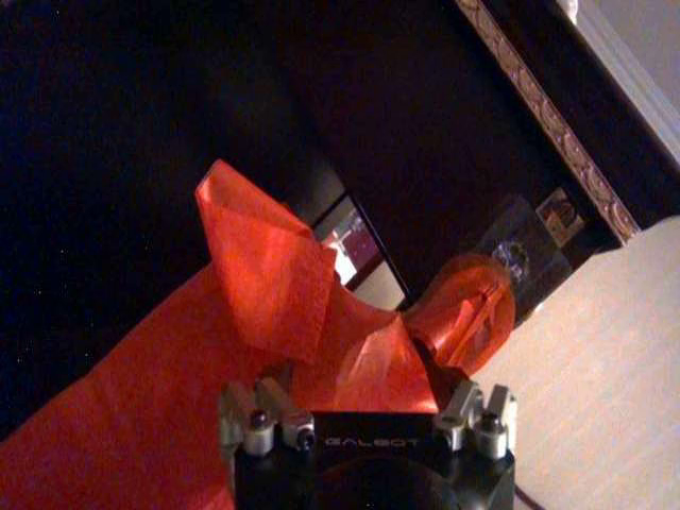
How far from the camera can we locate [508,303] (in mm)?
232

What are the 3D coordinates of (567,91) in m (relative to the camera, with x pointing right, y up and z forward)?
(0.161, 0.091, 0.248)

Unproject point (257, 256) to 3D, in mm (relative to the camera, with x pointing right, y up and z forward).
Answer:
(-60, 1, 237)

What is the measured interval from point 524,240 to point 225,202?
22.0 cm

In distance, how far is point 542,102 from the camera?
0.255 meters

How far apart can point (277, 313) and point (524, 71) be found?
22.6 centimetres

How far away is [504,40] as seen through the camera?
26.1 cm

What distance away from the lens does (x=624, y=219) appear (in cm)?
23.3

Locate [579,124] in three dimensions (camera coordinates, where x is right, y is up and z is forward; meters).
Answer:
(0.167, 0.072, 0.245)

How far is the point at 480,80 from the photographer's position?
11.21 inches

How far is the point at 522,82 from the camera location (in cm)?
25.9

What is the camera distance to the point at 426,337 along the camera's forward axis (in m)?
0.227

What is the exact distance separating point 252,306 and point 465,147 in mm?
197

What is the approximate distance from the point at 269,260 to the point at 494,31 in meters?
0.215

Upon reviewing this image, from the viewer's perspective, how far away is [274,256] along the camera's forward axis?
0.237 meters

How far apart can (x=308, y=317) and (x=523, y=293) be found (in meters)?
0.153

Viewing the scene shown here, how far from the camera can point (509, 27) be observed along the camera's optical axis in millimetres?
266

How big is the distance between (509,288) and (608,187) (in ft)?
0.287
